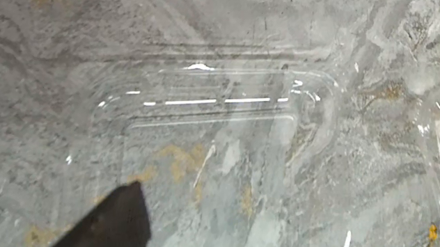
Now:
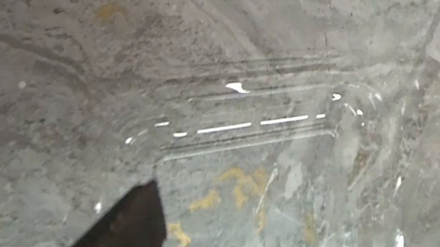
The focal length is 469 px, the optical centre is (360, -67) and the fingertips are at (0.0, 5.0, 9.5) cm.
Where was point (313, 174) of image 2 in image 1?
[251, 151]
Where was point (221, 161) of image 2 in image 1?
[159, 138]
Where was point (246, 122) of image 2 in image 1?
[184, 101]
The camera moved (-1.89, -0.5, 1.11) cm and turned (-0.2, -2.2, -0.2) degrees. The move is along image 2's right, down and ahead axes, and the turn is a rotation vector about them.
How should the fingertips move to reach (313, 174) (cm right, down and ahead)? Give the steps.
Same point in image 1: (251, 151)
Lens distortion: small
Without the rotation = (251, 151) rotated by (0.2, 2.2, 0.2) degrees = (269, 147)
Disparity in x = 269 - 313 = -44 px
Pixels from centre = 269 - 360 = -91 px
Depth = (focal length × move right - pixels from centre × move ahead) / disparity = (469 × (-1.89) - (-91) × 1.11) / (-44) = (-886.41 - (-101.01)) / (-44) = -785.4 / (-44) = 17.8 cm
Right of the camera ≈ -1.8 cm
Down from the camera ≈ 8.5 cm
From the fingertips = (right, down, depth) - fingertips = (-1.8, 8.5, 17.8) - (0.0, 5.0, 9.5) = (-1.8, 3.5, 8.3) cm
Is that point where the fingertips would close? no
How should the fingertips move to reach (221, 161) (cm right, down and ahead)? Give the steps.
Same point in image 1: (159, 138)
Lens distortion: small
Without the rotation = (159, 138) rotated by (0.2, 2.2, 0.2) degrees = (180, 132)
Disparity in x = 180 - 221 = -41 px
Pixels from centre = 180 - 360 = -180 px
Depth = (focal length × move right - pixels from centre × move ahead) / disparity = (469 × (-1.89) - (-180) × 1.11) / (-41) = (-886.41 - (-199.8)) / (-41) = -686.61 / (-41) = 16.7 cm
Right of the camera ≈ -4.9 cm
Down from the camera ≈ 7.6 cm
From the fingertips = (right, down, depth) - fingertips = (-4.9, 7.6, 16.7) - (0.0, 5.0, 9.5) = (-4.9, 2.6, 7.2) cm
Is that point where the fingertips would close? no
